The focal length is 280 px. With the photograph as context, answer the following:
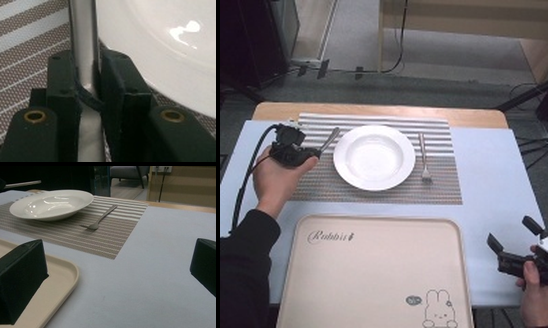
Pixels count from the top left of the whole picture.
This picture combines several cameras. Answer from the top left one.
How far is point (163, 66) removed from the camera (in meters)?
0.16

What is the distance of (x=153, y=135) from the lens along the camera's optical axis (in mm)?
74

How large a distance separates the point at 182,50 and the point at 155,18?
29mm

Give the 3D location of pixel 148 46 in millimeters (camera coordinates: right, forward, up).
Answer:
(23, 170, 20)

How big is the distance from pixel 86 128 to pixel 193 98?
0.08 meters

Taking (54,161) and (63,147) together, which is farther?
(63,147)

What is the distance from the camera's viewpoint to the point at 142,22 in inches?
7.67

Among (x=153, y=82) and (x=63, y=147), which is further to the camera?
(x=153, y=82)

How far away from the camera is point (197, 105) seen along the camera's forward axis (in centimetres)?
15.5

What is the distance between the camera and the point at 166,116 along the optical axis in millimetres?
81

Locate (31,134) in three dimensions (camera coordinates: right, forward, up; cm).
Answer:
(-1.8, 6.4, -1.3)

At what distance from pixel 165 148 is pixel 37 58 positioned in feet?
0.43

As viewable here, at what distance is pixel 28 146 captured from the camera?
0.198ft

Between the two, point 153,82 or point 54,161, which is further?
point 153,82

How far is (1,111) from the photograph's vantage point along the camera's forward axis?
0.16 m

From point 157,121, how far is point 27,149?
0.113ft

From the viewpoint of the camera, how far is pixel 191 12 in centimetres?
21.6

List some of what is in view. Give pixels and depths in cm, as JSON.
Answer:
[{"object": "flat silver handle", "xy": [82, 13], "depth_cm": 10.0}]
